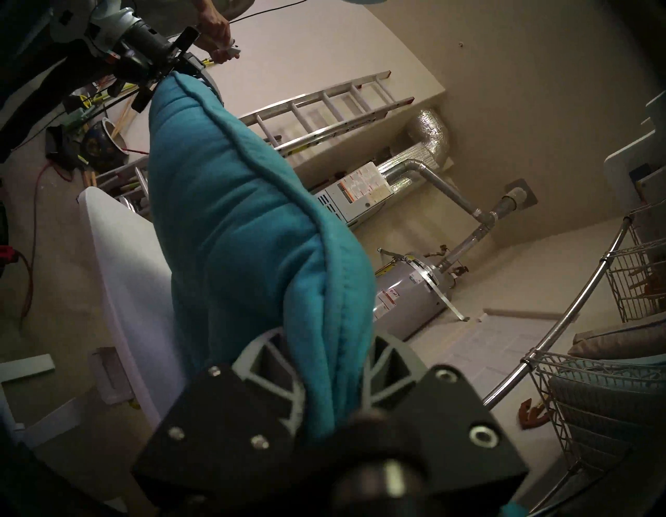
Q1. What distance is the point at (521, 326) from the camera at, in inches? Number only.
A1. 55.7

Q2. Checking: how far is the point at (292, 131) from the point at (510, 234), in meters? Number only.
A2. 2.516

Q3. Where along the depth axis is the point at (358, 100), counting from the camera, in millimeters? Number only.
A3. 2133

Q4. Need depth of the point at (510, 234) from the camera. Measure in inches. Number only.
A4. 103.0

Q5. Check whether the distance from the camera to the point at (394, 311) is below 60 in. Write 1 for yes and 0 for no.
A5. 0

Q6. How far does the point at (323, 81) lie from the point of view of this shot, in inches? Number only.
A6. 83.1

